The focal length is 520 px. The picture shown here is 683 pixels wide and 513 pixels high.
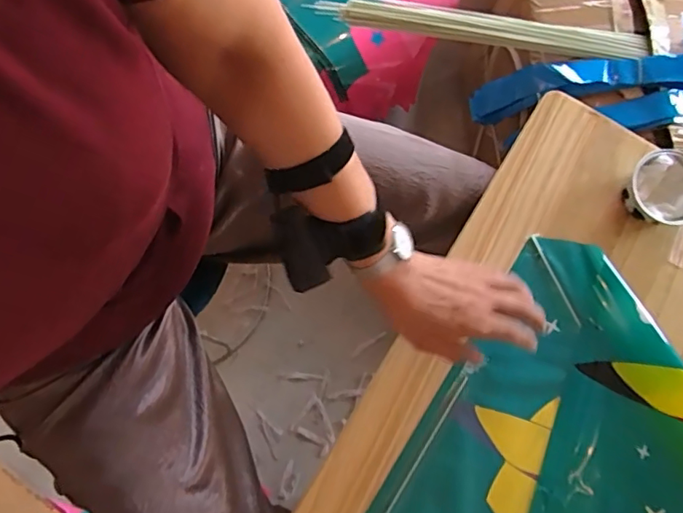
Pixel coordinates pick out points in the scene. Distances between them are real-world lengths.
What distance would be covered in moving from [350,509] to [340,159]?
13.68 inches

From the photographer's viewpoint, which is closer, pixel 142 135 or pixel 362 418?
pixel 142 135

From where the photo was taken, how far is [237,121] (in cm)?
37.5

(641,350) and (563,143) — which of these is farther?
(563,143)

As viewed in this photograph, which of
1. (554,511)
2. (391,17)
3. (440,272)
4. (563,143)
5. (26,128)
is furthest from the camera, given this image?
(391,17)

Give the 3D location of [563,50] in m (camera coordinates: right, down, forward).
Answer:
(0.350, -0.326, 0.837)

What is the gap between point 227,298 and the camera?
107.8 centimetres

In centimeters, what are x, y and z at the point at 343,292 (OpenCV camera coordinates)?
(0.2, 7.3, 107.4)

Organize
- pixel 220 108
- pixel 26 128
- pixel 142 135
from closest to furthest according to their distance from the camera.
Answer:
pixel 26 128, pixel 142 135, pixel 220 108

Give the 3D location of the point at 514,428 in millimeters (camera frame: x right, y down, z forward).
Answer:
(173, 173, 544)

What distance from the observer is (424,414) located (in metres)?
0.54

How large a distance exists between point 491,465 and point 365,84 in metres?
0.73

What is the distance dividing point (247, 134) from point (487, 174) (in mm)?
326

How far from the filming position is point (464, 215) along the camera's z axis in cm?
59.3

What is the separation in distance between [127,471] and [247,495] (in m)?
0.13

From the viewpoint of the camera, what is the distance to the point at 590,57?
0.84 metres

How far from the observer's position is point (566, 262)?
0.58m

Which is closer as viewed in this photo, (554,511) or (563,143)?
(554,511)

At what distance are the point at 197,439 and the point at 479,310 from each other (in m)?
0.32

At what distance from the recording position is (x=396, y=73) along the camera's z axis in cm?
98.6

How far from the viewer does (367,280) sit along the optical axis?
45.4 centimetres

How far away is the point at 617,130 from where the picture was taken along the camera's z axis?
0.62 m

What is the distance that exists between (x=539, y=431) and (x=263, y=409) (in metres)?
0.64
